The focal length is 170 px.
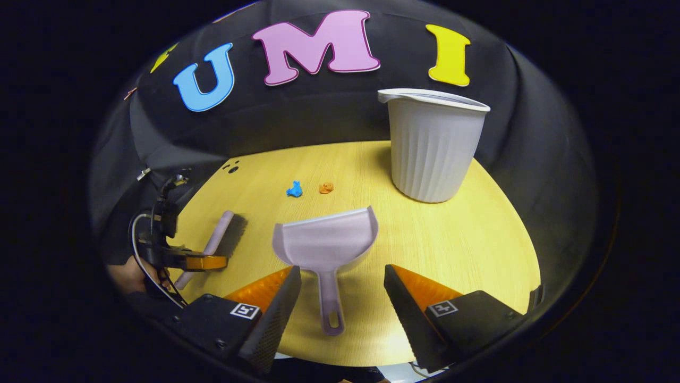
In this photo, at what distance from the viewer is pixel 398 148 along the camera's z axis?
1.094 ft

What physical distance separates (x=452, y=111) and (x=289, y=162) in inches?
21.46

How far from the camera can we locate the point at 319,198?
1.438 ft

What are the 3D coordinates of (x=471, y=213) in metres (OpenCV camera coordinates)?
(0.307, 0.046, 0.311)

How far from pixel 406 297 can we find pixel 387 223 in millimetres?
259

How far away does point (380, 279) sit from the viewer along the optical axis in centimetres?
24.9

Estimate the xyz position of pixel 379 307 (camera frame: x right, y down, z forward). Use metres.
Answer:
(0.060, 0.199, 0.208)

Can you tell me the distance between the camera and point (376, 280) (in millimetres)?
248

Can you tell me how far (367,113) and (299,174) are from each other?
13.25 inches

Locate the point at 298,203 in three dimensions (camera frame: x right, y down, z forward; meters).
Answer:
(-0.108, 0.023, 0.431)

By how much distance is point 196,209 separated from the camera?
0.479m

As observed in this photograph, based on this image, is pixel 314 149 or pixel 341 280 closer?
pixel 341 280

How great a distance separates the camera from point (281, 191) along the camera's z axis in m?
0.480

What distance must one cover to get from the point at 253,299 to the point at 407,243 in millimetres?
284

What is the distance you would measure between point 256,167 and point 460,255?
0.733m

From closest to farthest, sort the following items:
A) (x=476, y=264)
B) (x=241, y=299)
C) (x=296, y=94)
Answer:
(x=241, y=299) < (x=476, y=264) < (x=296, y=94)

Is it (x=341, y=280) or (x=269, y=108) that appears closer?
(x=341, y=280)

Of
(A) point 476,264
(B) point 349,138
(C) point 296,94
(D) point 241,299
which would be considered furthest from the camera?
(B) point 349,138

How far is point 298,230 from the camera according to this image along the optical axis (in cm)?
35.2

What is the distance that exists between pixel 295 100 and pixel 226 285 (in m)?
0.650

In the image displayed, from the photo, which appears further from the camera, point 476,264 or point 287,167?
point 287,167

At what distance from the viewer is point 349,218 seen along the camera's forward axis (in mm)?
362

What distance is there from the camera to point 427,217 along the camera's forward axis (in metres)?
0.333
